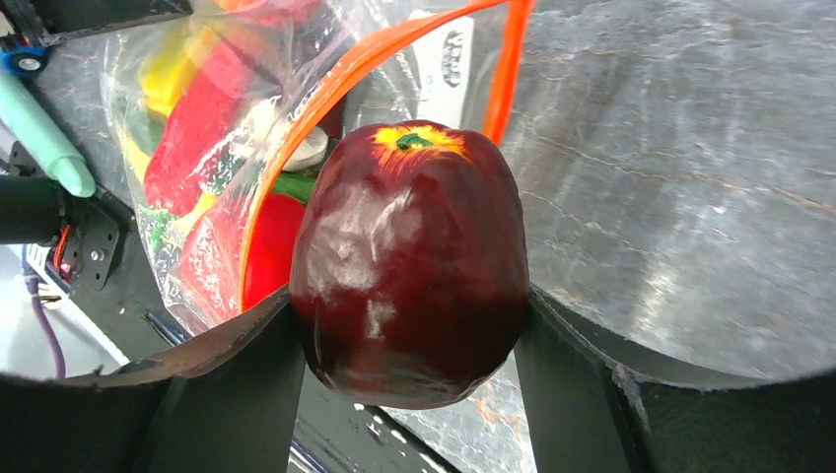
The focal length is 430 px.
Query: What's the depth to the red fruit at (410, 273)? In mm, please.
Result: I'd say 99 mm.
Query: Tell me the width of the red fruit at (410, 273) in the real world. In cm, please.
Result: roughly 6.3 cm
